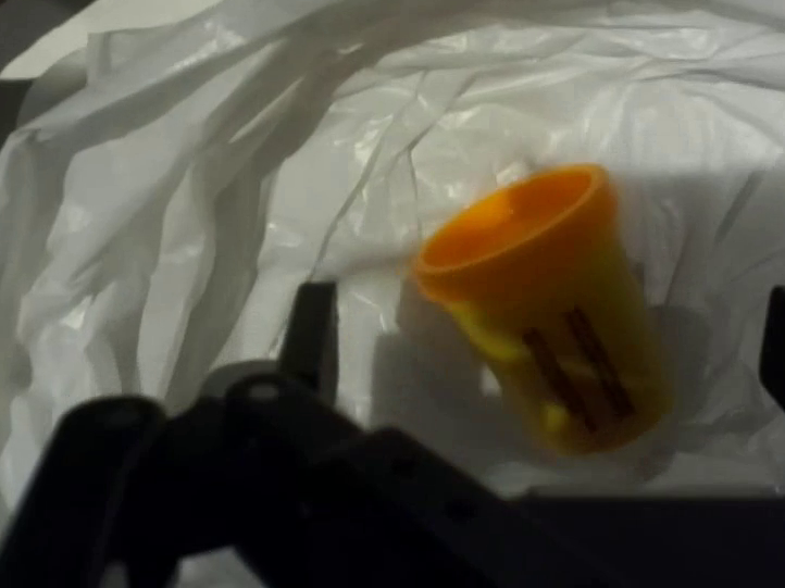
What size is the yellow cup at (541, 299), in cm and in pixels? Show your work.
Real size ≈ 6.6 cm
Edges: (495, 191), (607, 451)
Size in the image = √((607 - 495)² + (451 - 191)²) = 283 px
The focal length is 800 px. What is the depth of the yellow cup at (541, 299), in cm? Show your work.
Depth = focal length × real size / size in the image = 800 × 6.6 / 283 = 18.7 cm
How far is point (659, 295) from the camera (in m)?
0.208
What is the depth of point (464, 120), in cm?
20.9
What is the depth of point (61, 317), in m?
0.199
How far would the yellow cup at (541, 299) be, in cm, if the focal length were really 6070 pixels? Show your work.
Depth = focal length × real size / size in the image = 6070 × 6.6 / 283 = 141.6 cm
